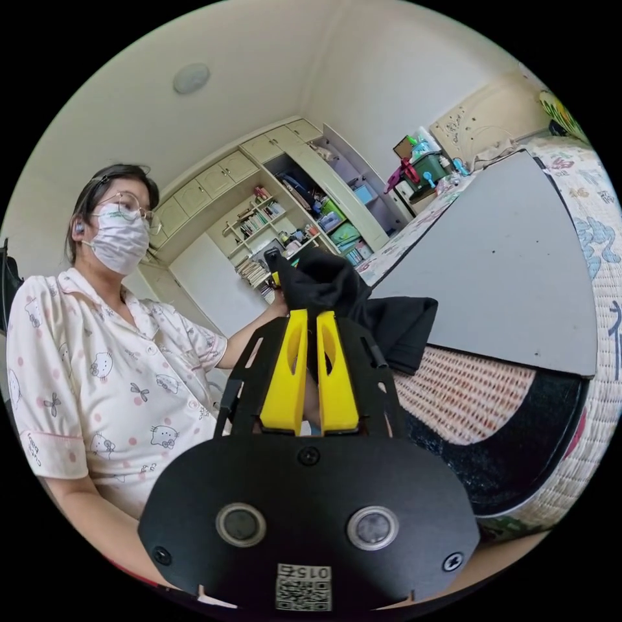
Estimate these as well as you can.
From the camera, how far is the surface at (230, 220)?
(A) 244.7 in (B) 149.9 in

B

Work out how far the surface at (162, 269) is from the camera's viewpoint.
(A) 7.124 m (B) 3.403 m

B

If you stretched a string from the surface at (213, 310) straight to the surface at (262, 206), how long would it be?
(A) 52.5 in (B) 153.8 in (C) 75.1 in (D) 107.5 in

D

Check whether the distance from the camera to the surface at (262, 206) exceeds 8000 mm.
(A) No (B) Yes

A

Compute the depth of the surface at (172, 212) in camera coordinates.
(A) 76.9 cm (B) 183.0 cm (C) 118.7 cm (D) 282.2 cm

D

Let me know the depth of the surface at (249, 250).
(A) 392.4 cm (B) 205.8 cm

A

